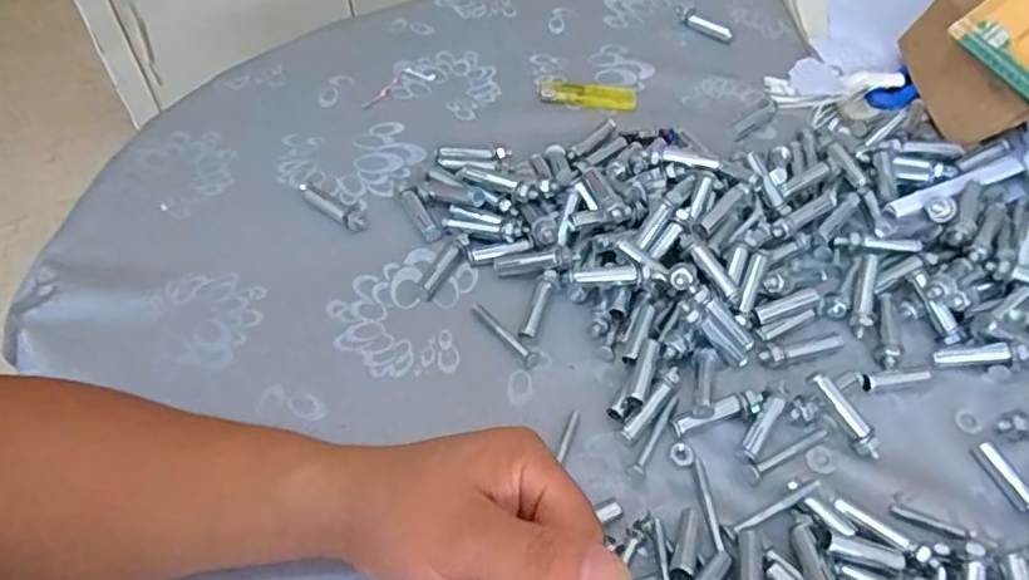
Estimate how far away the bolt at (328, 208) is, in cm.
48.2
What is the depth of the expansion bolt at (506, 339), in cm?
43.1
